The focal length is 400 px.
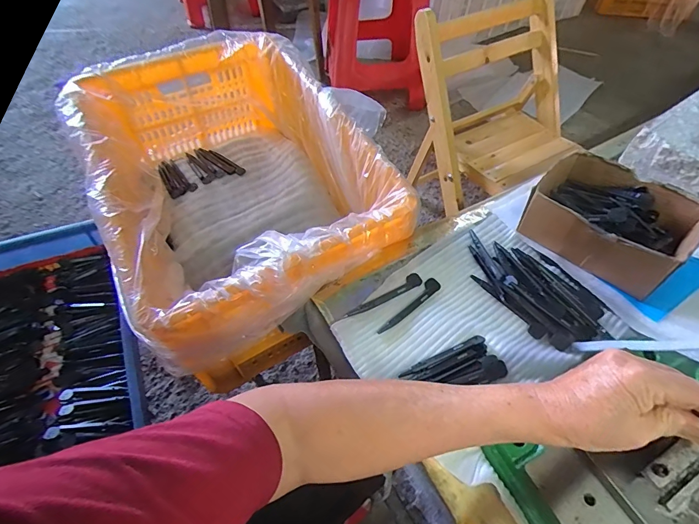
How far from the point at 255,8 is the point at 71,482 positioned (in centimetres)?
168.5

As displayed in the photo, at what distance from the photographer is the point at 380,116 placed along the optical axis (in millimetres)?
817

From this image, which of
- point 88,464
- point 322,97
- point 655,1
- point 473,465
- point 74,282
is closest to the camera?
point 88,464

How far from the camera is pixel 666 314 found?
1.396 feet

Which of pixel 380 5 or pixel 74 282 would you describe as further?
pixel 380 5

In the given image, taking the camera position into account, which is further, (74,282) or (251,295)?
(74,282)

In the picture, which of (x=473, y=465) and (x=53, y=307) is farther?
(x=53, y=307)

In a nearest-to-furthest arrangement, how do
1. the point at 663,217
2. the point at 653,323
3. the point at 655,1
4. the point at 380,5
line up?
the point at 653,323
the point at 663,217
the point at 380,5
the point at 655,1

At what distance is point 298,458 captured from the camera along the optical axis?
0.276 meters

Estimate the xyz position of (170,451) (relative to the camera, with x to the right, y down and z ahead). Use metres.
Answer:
(-0.100, 0.106, 0.220)

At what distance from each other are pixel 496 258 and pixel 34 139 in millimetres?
1296

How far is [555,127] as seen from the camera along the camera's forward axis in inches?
40.22

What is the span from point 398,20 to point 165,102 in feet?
3.736

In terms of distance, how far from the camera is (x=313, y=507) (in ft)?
1.466

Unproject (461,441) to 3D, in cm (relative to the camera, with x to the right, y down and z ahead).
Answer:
(8.1, 13.0, 28.7)

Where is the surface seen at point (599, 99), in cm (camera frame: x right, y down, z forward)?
(96.2, -62.7, 152.4)

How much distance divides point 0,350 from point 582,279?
780 millimetres

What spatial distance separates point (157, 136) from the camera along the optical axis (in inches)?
27.28

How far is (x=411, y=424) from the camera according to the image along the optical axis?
285 millimetres

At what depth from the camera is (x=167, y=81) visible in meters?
0.632

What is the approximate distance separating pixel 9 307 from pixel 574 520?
762 millimetres

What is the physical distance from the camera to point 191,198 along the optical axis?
690mm

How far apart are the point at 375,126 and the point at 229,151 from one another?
299mm
